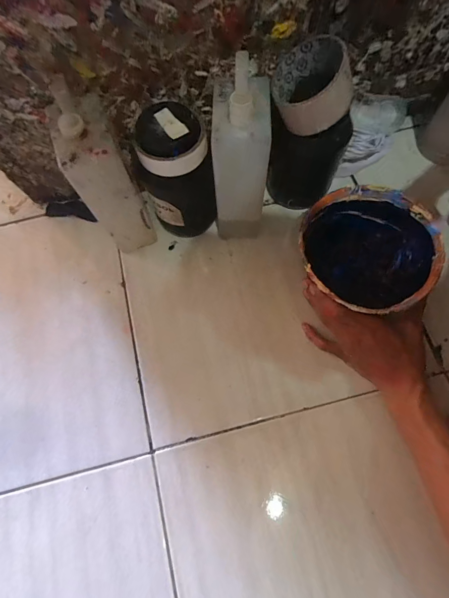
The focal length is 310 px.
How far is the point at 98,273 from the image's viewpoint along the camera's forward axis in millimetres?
487

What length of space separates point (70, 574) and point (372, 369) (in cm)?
43.5

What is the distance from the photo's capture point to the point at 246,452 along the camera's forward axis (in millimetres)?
402

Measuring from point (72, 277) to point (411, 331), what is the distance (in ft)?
1.570

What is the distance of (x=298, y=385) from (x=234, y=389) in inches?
3.40

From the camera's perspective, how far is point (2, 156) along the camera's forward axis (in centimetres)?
42.3

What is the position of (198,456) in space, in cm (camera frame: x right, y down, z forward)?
(-3.4, 20.1, 40.1)

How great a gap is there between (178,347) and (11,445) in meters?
0.248

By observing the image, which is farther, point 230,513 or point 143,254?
point 143,254

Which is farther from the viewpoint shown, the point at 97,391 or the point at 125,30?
the point at 97,391

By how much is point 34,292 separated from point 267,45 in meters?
0.452

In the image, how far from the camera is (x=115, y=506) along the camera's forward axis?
15.29 inches

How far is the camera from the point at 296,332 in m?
0.448

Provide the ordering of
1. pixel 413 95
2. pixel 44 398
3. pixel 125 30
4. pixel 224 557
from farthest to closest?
pixel 413 95, pixel 44 398, pixel 224 557, pixel 125 30

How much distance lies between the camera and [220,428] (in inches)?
16.15

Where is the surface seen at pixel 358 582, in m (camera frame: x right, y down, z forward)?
(0.152, 0.322, 0.357)

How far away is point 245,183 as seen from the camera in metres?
0.381

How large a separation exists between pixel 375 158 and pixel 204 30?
32.1 centimetres

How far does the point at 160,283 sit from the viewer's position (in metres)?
0.473

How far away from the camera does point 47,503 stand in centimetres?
39.2

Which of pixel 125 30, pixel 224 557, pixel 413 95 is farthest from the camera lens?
pixel 413 95

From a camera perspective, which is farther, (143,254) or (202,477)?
(143,254)

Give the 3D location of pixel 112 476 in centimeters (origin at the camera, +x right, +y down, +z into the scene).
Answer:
(-14.1, 22.4, 39.8)
